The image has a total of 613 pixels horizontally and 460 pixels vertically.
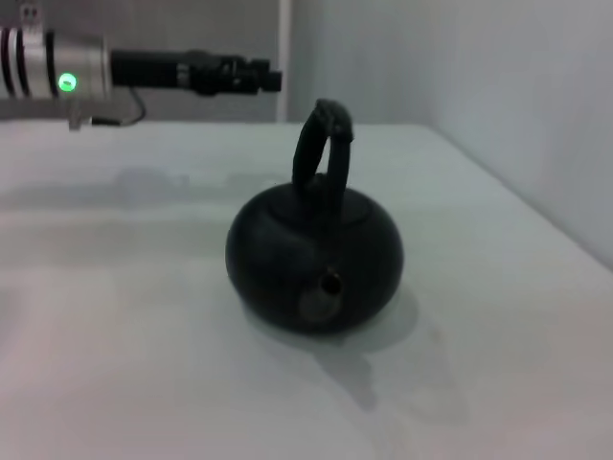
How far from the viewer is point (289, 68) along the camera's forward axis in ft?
4.157

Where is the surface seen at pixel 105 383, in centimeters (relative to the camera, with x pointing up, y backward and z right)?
(-9.3, -35.7, -12.6)

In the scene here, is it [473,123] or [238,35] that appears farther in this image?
[238,35]

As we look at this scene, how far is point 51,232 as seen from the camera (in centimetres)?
50.5

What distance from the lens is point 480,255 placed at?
52.6cm

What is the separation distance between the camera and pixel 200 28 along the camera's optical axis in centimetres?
115.9

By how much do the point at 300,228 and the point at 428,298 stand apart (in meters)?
0.142

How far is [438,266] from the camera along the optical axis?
1.654 ft

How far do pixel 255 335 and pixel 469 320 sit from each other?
16.3 cm

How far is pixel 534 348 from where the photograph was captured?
42.0cm

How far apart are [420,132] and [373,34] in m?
0.221

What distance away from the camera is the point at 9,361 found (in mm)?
367

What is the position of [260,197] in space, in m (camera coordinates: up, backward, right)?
(0.024, -0.411, -0.038)

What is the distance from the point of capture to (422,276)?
489mm

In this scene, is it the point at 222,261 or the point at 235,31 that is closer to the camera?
the point at 222,261

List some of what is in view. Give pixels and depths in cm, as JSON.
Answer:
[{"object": "teapot", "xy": [316, 253], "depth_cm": 36.8}]

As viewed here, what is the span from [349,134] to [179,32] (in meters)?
0.914

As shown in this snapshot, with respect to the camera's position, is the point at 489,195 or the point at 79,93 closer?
the point at 79,93
